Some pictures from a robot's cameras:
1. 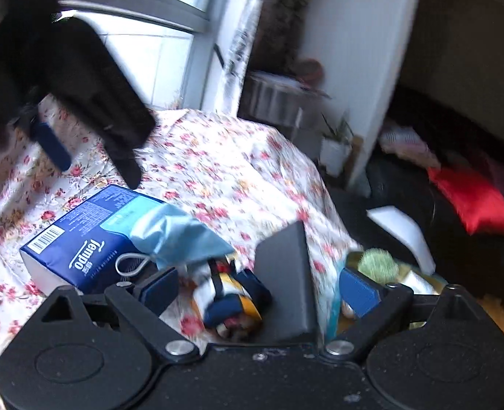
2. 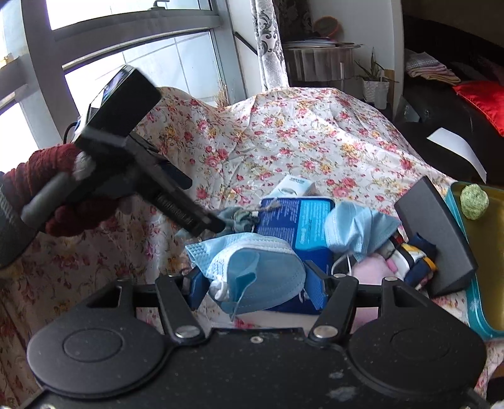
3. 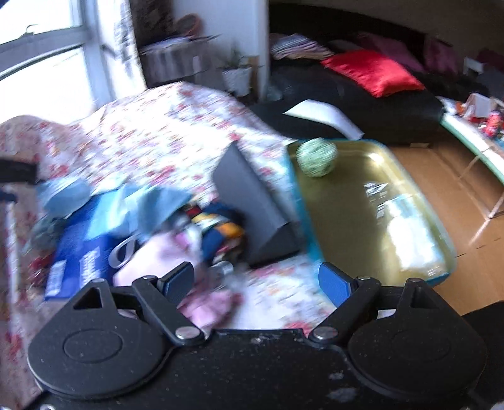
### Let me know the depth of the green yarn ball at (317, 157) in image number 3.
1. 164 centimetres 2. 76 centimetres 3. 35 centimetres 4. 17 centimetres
3. 35 centimetres

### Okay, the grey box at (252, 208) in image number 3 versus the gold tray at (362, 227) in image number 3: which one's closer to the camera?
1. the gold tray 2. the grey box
2. the grey box

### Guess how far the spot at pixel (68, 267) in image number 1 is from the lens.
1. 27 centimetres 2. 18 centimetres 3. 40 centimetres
2. 18 centimetres

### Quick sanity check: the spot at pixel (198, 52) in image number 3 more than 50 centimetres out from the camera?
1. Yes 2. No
1. Yes

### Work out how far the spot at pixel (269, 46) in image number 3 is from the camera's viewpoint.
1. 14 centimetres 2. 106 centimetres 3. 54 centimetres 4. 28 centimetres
2. 106 centimetres

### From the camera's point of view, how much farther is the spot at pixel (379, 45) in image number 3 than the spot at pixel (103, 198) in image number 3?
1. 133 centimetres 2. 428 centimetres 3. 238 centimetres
1. 133 centimetres

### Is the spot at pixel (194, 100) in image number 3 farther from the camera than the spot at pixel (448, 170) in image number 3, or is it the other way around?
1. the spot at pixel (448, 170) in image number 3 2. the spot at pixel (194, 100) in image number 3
1. the spot at pixel (448, 170) in image number 3

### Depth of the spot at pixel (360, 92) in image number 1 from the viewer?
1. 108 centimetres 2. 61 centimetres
1. 108 centimetres

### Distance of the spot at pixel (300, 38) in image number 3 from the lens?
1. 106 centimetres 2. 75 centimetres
1. 106 centimetres

